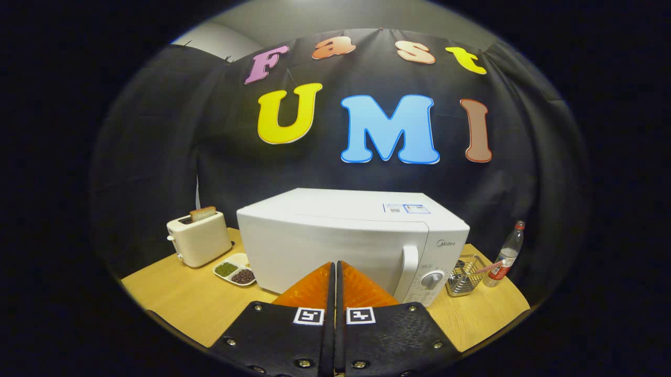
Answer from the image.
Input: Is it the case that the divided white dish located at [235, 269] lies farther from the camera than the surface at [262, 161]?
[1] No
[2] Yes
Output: 1
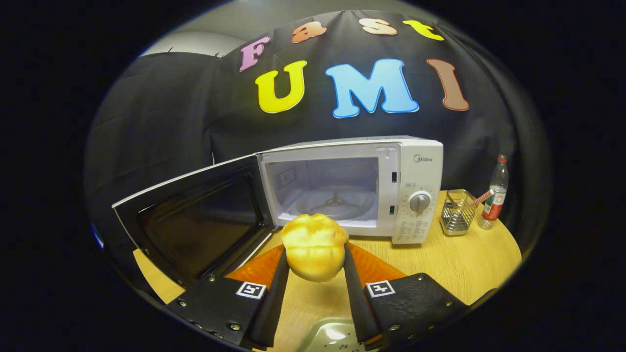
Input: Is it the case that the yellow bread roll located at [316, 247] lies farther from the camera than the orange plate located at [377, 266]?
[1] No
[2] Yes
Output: 2
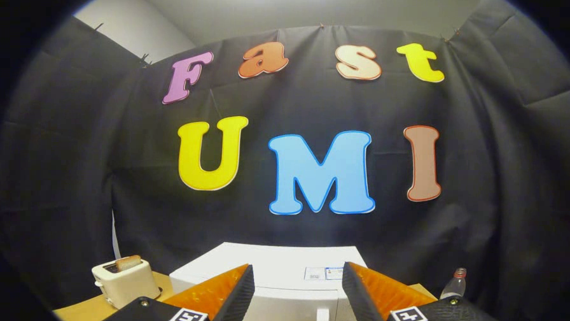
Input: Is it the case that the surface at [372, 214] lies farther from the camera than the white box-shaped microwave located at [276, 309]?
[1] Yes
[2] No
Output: 1
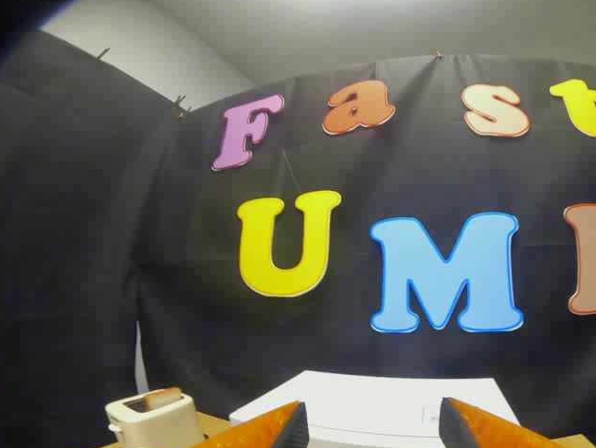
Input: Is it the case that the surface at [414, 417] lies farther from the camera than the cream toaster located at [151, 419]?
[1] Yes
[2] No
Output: 2
